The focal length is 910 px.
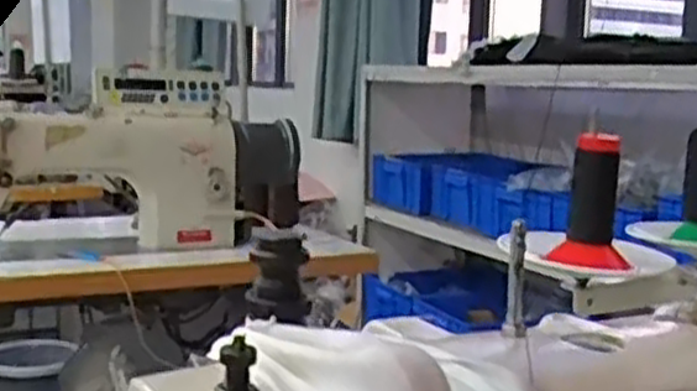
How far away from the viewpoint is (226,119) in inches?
60.84

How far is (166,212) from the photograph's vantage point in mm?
1494

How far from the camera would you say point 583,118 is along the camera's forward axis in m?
2.45

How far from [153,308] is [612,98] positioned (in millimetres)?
1275

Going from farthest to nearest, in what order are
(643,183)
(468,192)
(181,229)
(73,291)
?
(468,192)
(643,183)
(181,229)
(73,291)

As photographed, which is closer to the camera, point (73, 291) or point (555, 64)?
point (73, 291)

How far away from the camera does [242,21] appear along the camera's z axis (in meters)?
1.86

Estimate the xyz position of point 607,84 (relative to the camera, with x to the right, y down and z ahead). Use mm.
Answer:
(622, -266, 2177)

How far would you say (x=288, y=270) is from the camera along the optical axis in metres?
0.27

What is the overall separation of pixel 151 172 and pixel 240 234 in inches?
7.89

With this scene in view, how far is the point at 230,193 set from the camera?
1.52 metres

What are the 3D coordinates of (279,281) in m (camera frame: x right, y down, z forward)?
(-0.020, 0.025, 0.267)

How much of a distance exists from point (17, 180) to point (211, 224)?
310 millimetres

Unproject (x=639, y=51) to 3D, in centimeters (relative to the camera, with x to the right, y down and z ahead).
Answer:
(62.9, -31.1, 195.8)

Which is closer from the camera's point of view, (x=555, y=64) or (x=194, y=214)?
(x=194, y=214)

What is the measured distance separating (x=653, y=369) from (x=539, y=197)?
2003mm

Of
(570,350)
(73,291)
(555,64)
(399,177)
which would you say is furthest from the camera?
(399,177)

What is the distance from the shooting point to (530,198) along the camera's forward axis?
2298 millimetres

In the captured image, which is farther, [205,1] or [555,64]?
[555,64]

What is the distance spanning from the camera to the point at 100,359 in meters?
1.34

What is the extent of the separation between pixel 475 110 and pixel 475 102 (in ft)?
0.13

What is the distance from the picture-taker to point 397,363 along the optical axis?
21.4cm

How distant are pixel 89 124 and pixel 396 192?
4.831 ft
